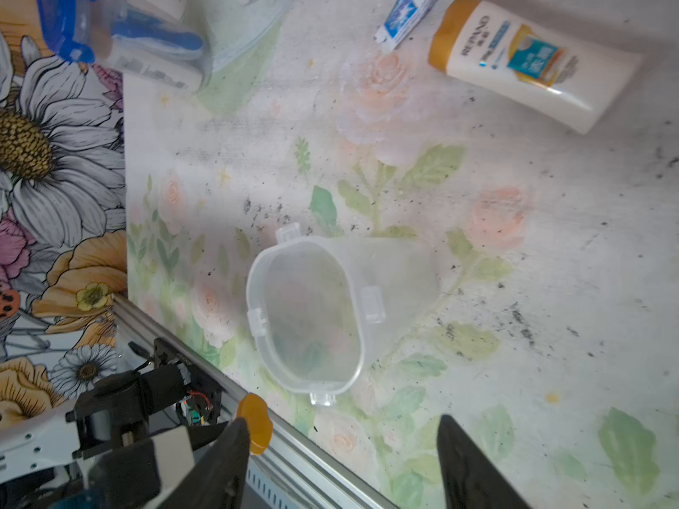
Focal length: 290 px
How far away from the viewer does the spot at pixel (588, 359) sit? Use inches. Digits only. 7.6
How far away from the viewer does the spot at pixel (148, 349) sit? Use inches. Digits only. 22.3
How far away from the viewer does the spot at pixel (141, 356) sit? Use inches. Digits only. 22.3
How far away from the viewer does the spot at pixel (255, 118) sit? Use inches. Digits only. 13.9
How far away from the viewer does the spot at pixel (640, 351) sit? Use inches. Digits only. 7.0
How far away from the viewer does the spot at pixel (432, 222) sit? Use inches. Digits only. 9.6
